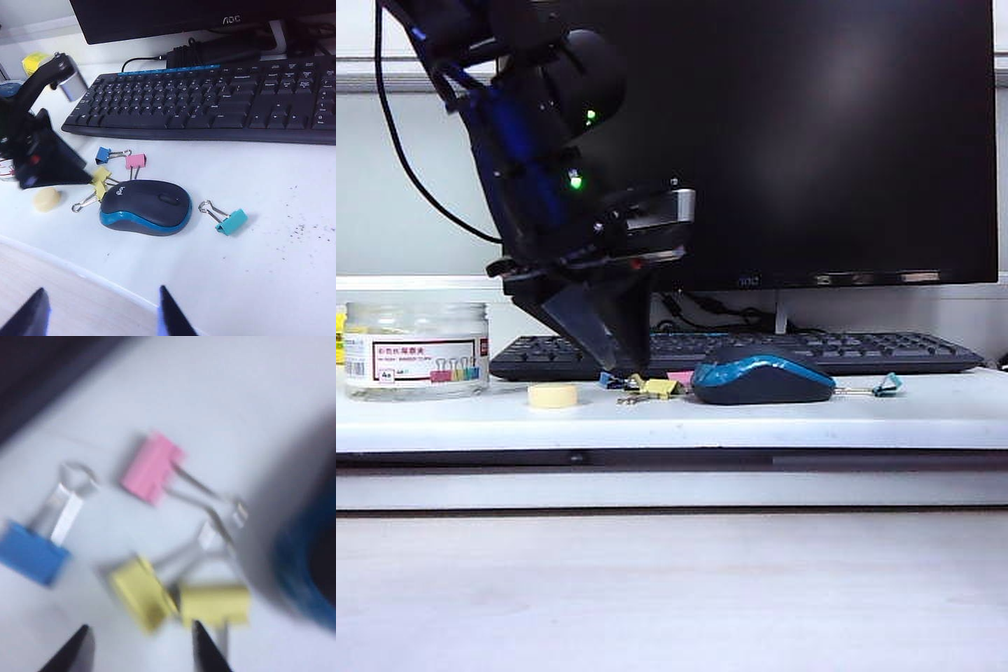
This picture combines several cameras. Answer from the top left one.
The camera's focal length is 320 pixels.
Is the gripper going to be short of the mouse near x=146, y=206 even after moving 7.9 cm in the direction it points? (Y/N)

Y

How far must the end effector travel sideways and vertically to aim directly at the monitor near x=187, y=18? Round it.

Right: 7 cm, up: 3 cm

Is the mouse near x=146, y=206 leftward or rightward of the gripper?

Right

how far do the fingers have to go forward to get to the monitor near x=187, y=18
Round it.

~44 cm

